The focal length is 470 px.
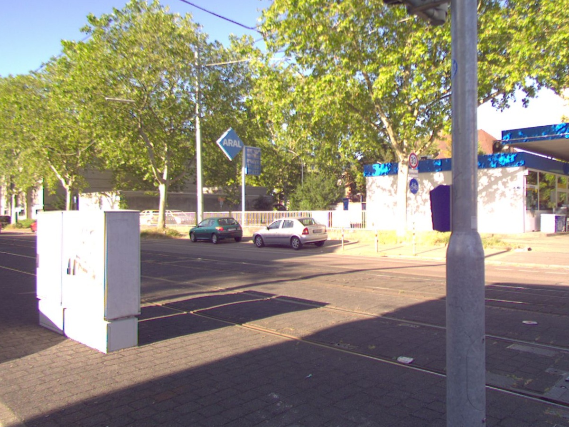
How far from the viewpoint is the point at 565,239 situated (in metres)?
19.5

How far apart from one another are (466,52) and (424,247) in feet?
60.2

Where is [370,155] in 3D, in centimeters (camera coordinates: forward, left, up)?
(6170, -1152, 743)

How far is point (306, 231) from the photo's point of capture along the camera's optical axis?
21102 mm

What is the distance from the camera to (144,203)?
48778mm

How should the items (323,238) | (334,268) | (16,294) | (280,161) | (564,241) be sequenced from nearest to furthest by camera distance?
(16,294)
(334,268)
(564,241)
(323,238)
(280,161)

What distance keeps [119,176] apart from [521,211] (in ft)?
205

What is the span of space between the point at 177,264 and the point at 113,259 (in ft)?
29.2

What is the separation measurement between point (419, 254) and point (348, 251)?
11.0ft

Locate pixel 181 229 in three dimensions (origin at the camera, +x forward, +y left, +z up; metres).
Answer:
(36.78, 7.66, -1.18)

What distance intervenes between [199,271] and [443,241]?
11.4 m

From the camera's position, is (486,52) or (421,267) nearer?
(486,52)

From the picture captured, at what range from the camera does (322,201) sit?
31.8m

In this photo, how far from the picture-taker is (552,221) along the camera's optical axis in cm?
2203

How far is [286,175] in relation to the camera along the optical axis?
58.8 metres

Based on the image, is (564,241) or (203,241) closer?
(564,241)

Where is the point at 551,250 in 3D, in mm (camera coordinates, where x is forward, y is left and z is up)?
(16464, -9813, -1339)

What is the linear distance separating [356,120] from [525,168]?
28.0 ft

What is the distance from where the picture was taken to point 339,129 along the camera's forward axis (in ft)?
75.6

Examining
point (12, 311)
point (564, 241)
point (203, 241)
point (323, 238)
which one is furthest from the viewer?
point (203, 241)

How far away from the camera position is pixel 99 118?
29.9m

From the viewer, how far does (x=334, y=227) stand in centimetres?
2519

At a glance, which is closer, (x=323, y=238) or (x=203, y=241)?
(x=323, y=238)
